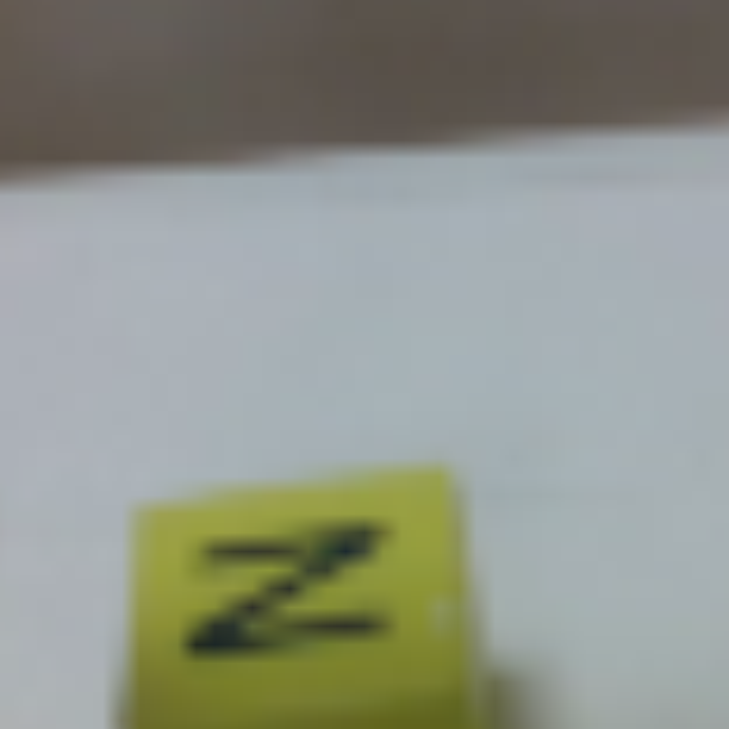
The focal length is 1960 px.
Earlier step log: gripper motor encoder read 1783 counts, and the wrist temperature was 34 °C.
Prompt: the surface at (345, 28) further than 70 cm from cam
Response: no

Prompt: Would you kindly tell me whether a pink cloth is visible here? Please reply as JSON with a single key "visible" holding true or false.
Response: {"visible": false}

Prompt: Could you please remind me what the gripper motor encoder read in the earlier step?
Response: The gripper motor encoder read 1783 counts.

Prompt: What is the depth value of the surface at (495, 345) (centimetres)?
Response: That's 28.9 cm.

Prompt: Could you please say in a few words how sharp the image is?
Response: Quite blurry and low in detail.

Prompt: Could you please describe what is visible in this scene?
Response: A yellow block with a dark letter that looks like a Z sits near the bottom of the view, partly cut off by the edge. It rests against a plain, pale grey-white surface. A brownish area runs along the top of the photo.

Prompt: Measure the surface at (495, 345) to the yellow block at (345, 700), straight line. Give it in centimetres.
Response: Somewhere around 10.8 cm.

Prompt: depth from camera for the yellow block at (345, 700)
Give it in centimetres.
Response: It's about 18.9 cm away.

